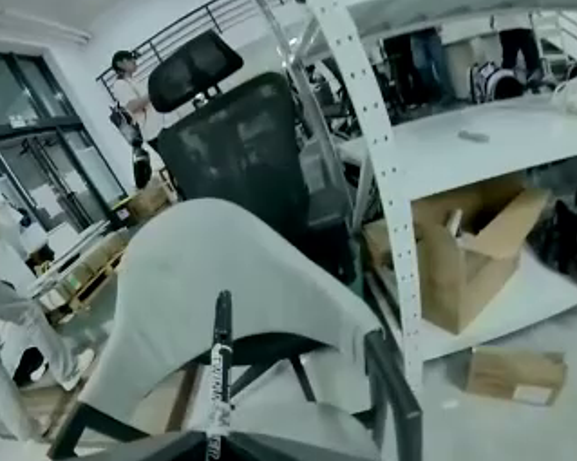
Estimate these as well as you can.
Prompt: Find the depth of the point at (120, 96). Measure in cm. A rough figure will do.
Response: About 211cm

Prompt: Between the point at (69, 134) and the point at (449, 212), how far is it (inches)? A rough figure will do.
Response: About 242in

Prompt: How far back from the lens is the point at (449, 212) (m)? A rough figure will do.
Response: About 0.78m

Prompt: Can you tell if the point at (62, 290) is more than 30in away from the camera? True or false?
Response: True

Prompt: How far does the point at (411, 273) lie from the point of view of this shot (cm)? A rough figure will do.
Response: About 60cm

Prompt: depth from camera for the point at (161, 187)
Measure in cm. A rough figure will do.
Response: About 533cm

